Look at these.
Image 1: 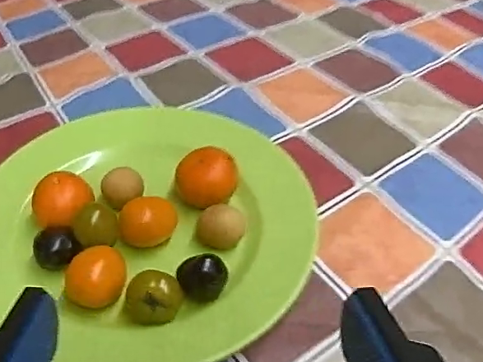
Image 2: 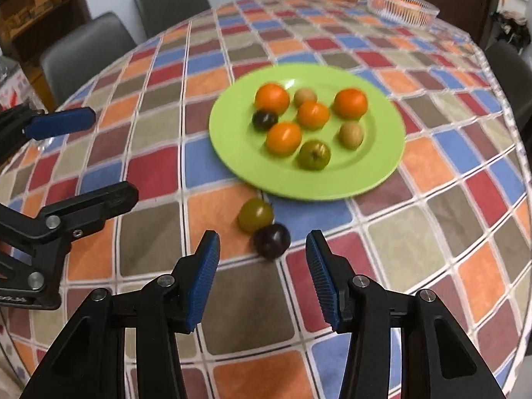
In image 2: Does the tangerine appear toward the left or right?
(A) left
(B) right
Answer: B
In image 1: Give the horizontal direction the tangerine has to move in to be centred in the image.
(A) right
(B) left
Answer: A
